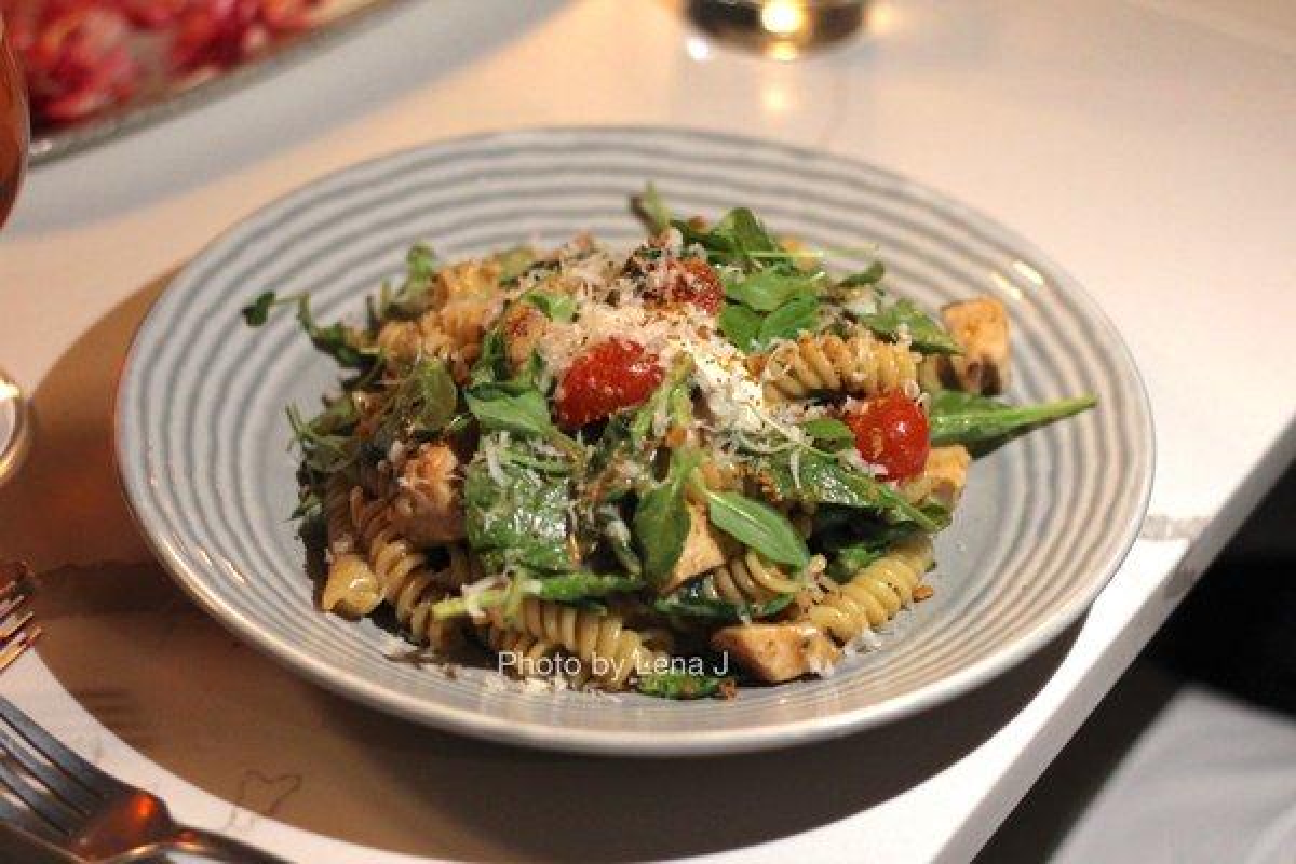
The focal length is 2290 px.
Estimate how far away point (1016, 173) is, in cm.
80.4
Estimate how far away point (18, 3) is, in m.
0.809
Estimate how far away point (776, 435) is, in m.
0.588
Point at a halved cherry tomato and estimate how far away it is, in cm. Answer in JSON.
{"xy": [605, 381], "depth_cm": 59.1}
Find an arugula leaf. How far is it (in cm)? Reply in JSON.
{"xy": [841, 489], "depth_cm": 58.4}
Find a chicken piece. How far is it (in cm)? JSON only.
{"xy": [778, 649], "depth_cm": 55.5}
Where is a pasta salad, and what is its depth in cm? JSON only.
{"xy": [646, 452], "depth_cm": 57.6}
